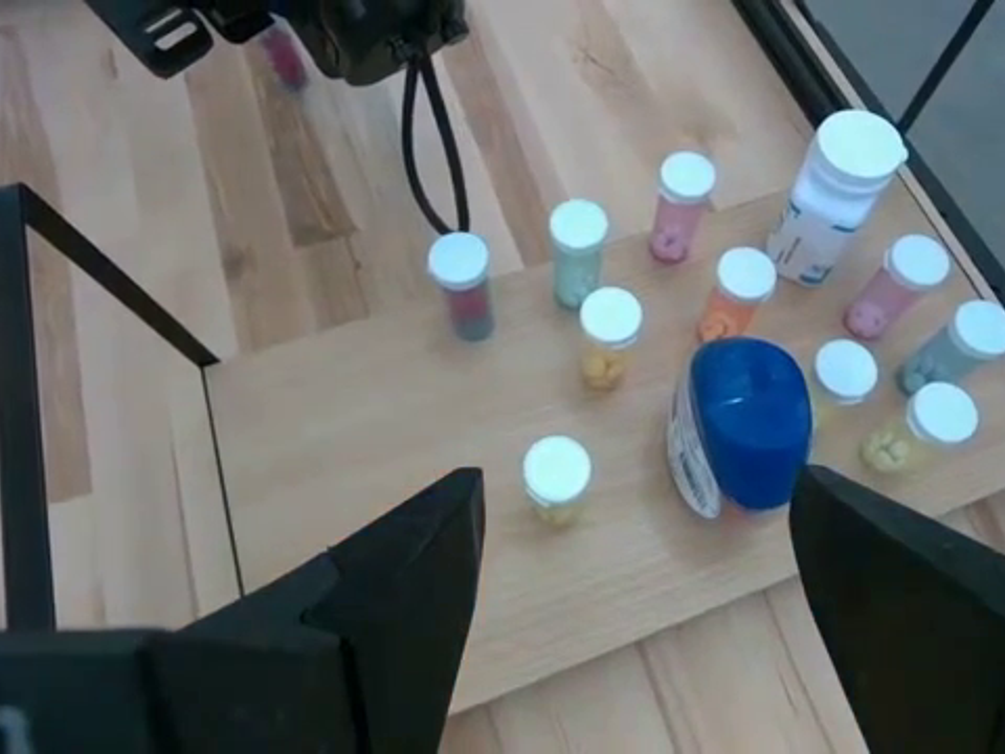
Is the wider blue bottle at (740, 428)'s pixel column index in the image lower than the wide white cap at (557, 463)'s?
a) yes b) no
b)
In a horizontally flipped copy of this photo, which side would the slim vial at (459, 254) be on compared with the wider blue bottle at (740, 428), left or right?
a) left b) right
b)
